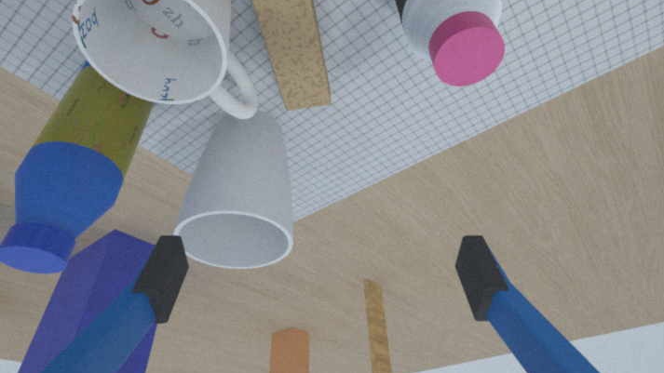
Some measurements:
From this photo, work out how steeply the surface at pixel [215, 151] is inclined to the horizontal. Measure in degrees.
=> 83
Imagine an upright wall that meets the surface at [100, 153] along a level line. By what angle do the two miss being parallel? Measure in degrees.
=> 1
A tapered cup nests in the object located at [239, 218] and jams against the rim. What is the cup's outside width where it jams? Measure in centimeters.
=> 7.3
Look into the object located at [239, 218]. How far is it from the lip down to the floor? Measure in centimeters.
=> 10.4
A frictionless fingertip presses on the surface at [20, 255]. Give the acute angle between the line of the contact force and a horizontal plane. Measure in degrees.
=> 90
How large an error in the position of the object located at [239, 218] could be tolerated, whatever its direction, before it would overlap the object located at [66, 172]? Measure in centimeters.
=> 3.8
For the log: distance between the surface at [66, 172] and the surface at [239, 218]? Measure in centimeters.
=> 13.5
